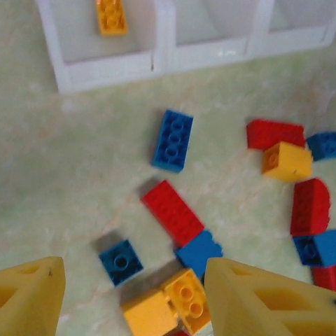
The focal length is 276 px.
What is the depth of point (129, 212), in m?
0.290
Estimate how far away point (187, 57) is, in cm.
31.1
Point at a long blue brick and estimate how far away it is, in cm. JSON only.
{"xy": [173, 140], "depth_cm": 30.4}
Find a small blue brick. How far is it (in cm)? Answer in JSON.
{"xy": [121, 262], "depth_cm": 26.0}
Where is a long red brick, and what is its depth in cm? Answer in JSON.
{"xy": [173, 212], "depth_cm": 27.7}
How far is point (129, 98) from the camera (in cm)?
32.9
